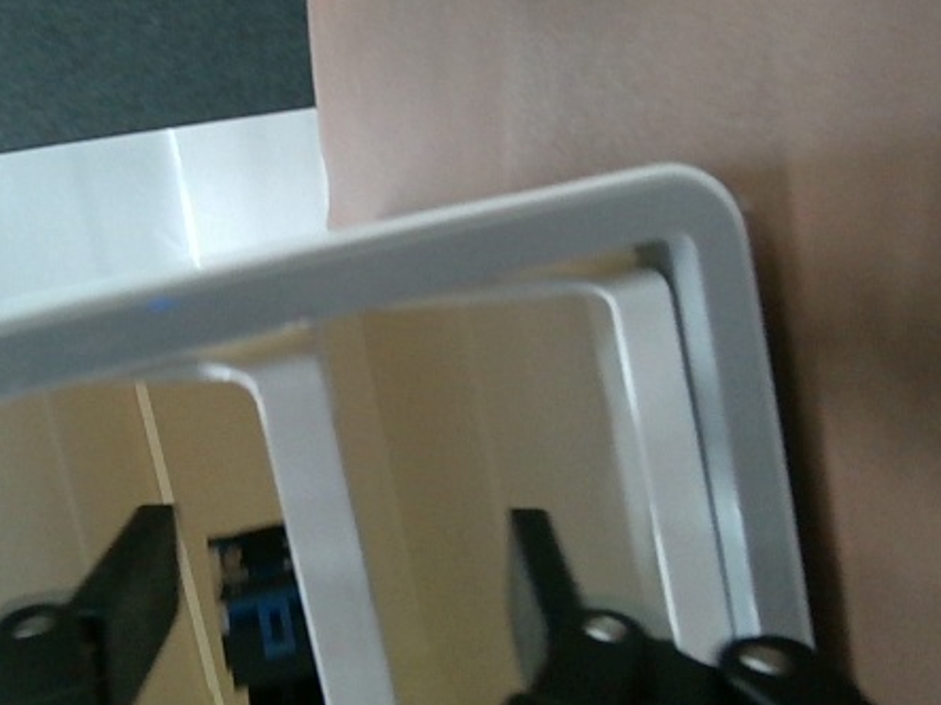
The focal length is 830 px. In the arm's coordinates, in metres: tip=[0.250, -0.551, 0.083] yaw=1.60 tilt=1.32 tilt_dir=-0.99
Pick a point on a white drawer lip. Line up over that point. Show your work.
White drawer lip: at (323, 531)
Going straight down, the gripper lands at: (607, 498)
Gap right in the image ≈ 0.014 m (as if seen from straight overhead; perspective puts the point's pixel left of the landing spot)
Gap up in the image ≈ 0.033 m (as if seen from straight overhead; perspective puts the point's pixel below the landing spot)
Image right, in the arm's axes = (cos(yaw), sin(yaw)) = (cos(1.60), sin(1.60)) = (-0.029, 1.000)
Image up, in the arm's axes = (-sin(yaw), cos(yaw)) = (-1.000, -0.029)
Move = gap right × image right + gap up × image up = 0.014 × (-0.029, 1.000) + 0.033 × (-1.000, -0.029) = (-0.033, 0.013) m
Goal = tip + move = (0.250, -0.551) + (-0.033, 0.013) = (0.217, -0.538) m
Distance to move = √((-0.033)² + 0.013²) = 0.035 m
Lined up to begin with (within 0.02 m)? 0.035 ≥ 0.02, so no
